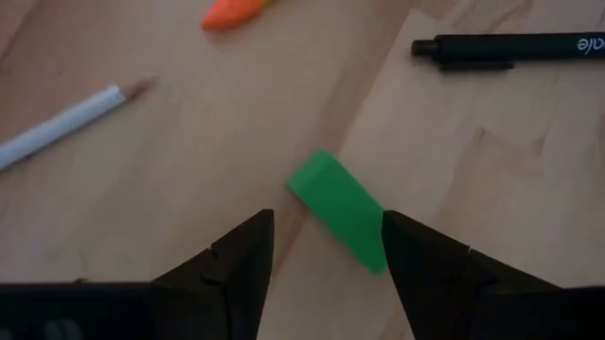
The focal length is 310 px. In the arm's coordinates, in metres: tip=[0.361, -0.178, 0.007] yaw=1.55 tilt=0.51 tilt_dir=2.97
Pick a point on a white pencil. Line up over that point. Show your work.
White pencil: pixel (65, 120)
Spot straight below the gripper: (327, 225)
Error right in the image ≈ -0.104 m
Error up in the image ≈ 0.041 m
Image right, in the arm's axes = (cos(yaw), sin(yaw)) = (cos(1.55), sin(1.55)) = (0.021, 1.000)
Image up, in the arm's axes = (-sin(yaw), cos(yaw)) = (-1.000, 0.021)
Move = error right × image right + error up × image up = -0.104 × (0.021, 1.000) + 0.041 × (-1.000, 0.021) = (-0.043, -0.103) m
Goal = tip + move = (0.361, -0.178) + (-0.043, -0.103) = (0.318, -0.281) m
Length of the move = √((-0.043)² + (-0.103)²) = 0.112 m
Lined up already (within 0.02 m)? 0.112 ≥ 0.02, so no
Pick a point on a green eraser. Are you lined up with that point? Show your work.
Green eraser: pixel (342, 210)
Spot straight below the gripper: (327, 225)
Error right in the image ≈ 0.007 m
Error up in the image ≈ 0.006 m
Image right, in the arm's axes = (cos(yaw), sin(yaw)) = (cos(1.55), sin(1.55)) = (0.021, 1.000)
Image up, in the arm's axes = (-sin(yaw), cos(yaw)) = (-1.000, 0.021)
Move = error right × image right + error up × image up = 0.007 × (0.021, 1.000) + 0.006 × (-1.000, 0.021) = (-0.006, 0.007) m
Goal = tip + move = (0.361, -0.178) + (-0.006, 0.007) = (0.355, -0.171) m
Length of the move = √((-0.006)² + 0.007²) = 0.009 m
Lined up (within 0.02 m)? 0.009 < 0.02, so yes
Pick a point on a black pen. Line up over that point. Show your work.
Black pen: pixel (516, 47)
Spot straight below the gripper: (327, 225)
Error right in the image ≈ 0.083 m
Error up in the image ≈ 0.076 m
Image right, in the arm's axes = (cos(yaw), sin(yaw)) = (cos(1.55), sin(1.55)) = (0.021, 1.000)
Image up, in the arm's axes = (-sin(yaw), cos(yaw)) = (-1.000, 0.021)
Move = error right × image right + error up × image up = 0.083 × (0.021, 1.000) + 0.076 × (-1.000, 0.021) = (-0.074, 0.085) m
Goal = tip + move = (0.361, -0.178) + (-0.074, 0.085) = (0.287, -0.093) m
Length of the move = √((-0.074)² + 0.085²) = 0.113 m
Lined up already (within 0.02 m)? 0.113 ≥ 0.02, so no
